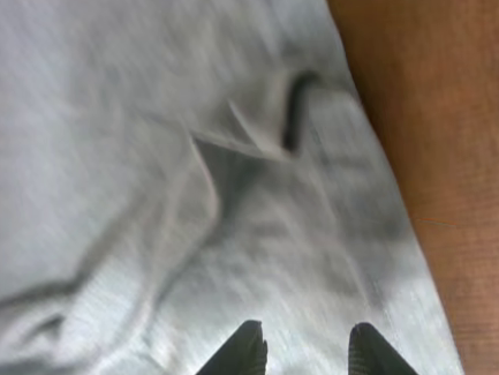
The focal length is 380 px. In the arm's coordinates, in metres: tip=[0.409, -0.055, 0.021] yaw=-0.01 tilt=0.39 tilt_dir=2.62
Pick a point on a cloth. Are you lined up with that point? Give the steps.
Cloth: at (149, 225)
Going straight down, the gripper lands at: (338, 287)
Offset right in the image ≈ -0.077 m
Offset up in the image ≈ 0.012 m
Image right, in the arm's axes = (cos(yaw), sin(yaw)) = (cos(-0.01), sin(-0.01)) = (1.000, -0.010)
Image up, in the arm's axes = (-sin(yaw), cos(yaw)) = (0.010, 1.000)
Move = offset right × image right + offset up × image up = -0.077 × (1.000, -0.010) + 0.012 × (0.010, 1.000) = (-0.077, 0.013) m
New position = tip + move = (0.409, -0.055) + (-0.077, 0.013) = (0.332, -0.042) m
Length of the move = √((-0.077)² + 0.013²) = 0.078 m
Lined up (within 0.02 m)? 0.078 ≥ 0.02, so no
